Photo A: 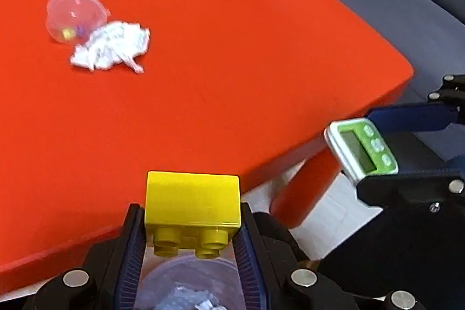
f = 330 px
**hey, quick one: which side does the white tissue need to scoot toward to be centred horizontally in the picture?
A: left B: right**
B

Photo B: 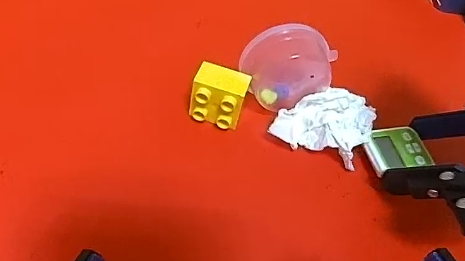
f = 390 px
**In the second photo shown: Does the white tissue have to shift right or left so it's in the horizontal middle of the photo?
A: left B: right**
A

